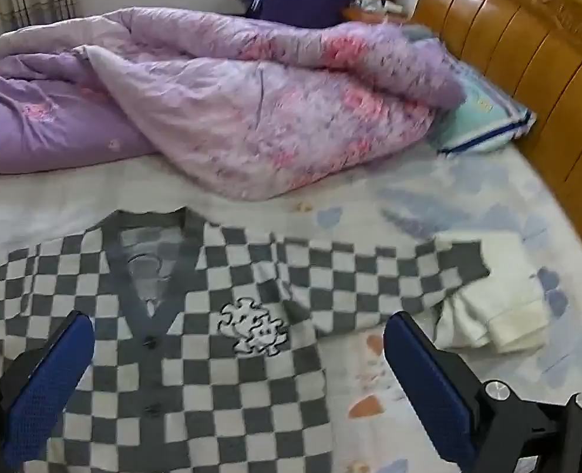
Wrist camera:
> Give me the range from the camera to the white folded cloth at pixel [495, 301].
about 24.8 inches
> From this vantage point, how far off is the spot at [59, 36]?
about 39.9 inches
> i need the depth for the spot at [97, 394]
about 19.7 inches
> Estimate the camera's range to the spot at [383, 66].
about 32.4 inches
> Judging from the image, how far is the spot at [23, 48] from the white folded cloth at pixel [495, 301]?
about 67.3 inches
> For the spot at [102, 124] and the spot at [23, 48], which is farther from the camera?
the spot at [23, 48]
